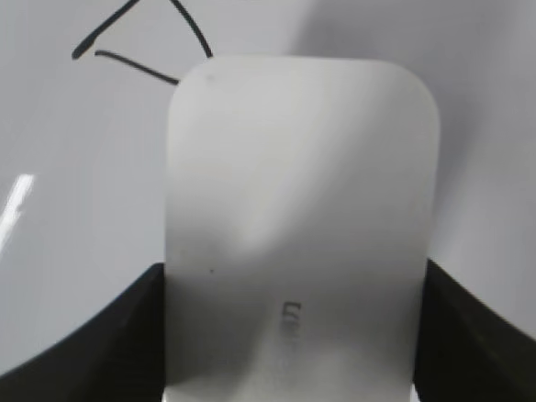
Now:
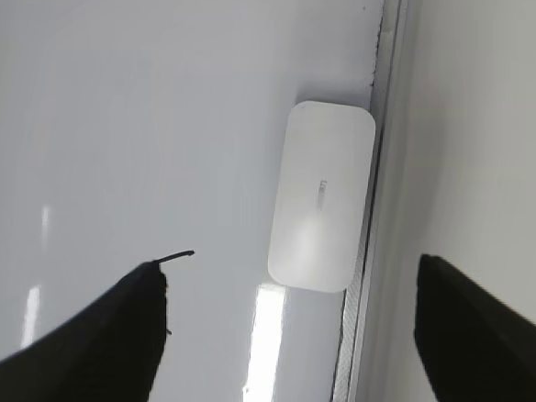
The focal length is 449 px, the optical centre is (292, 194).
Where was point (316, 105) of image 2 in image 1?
out of view
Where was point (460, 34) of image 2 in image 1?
out of view
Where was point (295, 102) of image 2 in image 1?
out of view
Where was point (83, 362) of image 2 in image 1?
on the gripper
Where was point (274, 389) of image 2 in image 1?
out of view
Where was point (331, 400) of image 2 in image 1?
out of view
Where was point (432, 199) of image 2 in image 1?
out of view
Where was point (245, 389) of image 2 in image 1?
out of view
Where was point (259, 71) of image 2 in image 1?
out of view
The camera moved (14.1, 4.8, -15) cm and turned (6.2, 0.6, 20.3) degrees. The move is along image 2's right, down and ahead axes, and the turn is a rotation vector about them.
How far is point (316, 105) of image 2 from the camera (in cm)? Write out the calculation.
In image 1: out of view, so can't triangulate
Depth by eye ≈ 34.3 cm
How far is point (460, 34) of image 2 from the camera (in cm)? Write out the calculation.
In image 1: out of view, so can't triangulate
Depth by eye ≈ 34.2 cm
